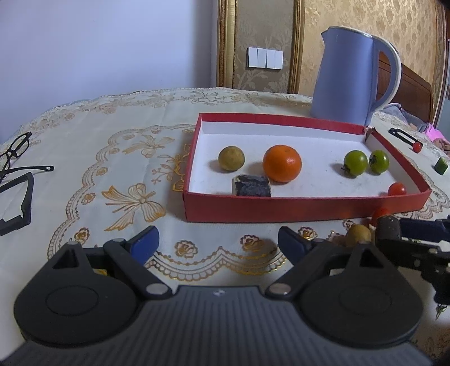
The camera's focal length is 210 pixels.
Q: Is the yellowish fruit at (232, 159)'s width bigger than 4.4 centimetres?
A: no
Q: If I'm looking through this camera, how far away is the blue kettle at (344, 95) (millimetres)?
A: 347 millimetres
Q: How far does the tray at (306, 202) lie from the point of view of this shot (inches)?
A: 6.2 inches
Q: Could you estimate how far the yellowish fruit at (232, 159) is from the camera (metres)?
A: 0.224 metres
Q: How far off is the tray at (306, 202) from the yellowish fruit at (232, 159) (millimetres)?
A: 96 millimetres
